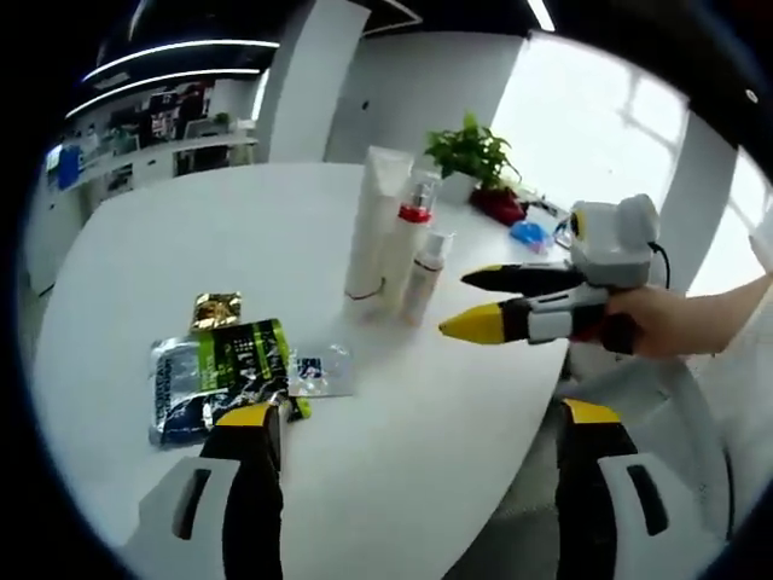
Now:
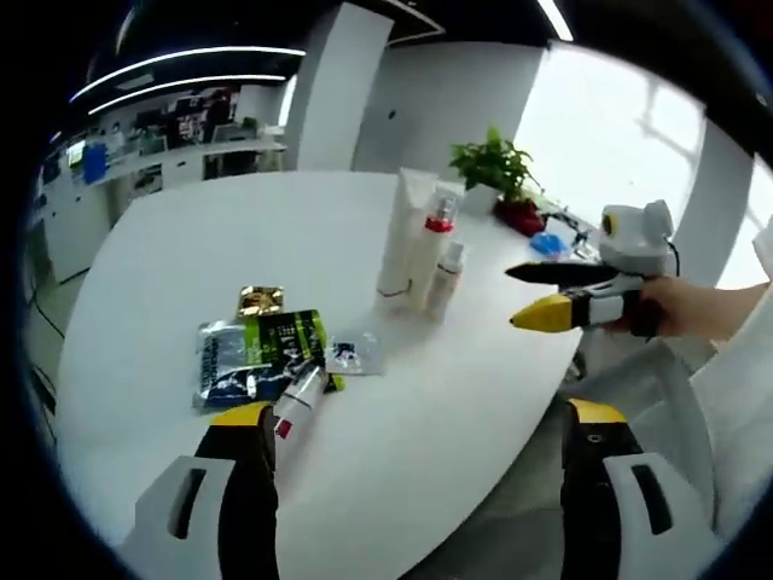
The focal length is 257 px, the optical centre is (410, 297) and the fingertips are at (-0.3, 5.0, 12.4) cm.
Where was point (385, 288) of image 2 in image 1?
[355, 289]
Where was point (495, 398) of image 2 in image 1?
[485, 411]
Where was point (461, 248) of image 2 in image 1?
[442, 240]
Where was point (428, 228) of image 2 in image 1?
[402, 218]
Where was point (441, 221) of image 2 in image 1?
[417, 210]
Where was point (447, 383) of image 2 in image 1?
[430, 399]
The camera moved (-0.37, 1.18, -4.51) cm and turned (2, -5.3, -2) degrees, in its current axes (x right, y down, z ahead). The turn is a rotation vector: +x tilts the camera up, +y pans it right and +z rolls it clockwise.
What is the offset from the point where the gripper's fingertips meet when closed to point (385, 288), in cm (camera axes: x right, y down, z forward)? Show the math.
In image 1: (355, 289)
Lens distortion: small
Corrected for the turn = (355, 289) rotated by (-2, 5.3, 2) degrees = (380, 297)
Parallax in y = 297 − 288 = 9 px, too small to triangulate
Depth by eye ≈ 31.7 cm
Right of the camera = (x − centre x) × depth / focal length = (385 − 410) × 31.7 / 257 = -3.1 cm
Down from the camera = (y − centre y) × depth / focal length = (288 − 297) × 31.7 / 257 = -1.1 cm
Offset = (right, down, depth) − fingertips = (-3.1, -1.1, 31.7) − (-0.3, 5.0, 12.4) = (-2.8, -6.1, 19.3) cm
Between the fingers? no
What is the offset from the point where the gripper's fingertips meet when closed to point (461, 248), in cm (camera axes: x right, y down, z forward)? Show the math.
In image 1: (442, 240)
Lens distortion: small
Corrected for the turn = (442, 240) rotated by (-2, 5.3, 2) degrees = (468, 250)
Parallax in x = 468 − 461 = 7 px, too small to triangulate
Depth by eye ≈ 29.8 cm
Right of the camera ≈ 6.1 cm
Down from the camera ≈ -5.9 cm
Offset = (right, down, depth) − fingertips = (6.1, -5.9, 29.8) − (-0.3, 5.0, 12.4) = (6.4, -10.9, 17.4) cm
Between the fingers? no
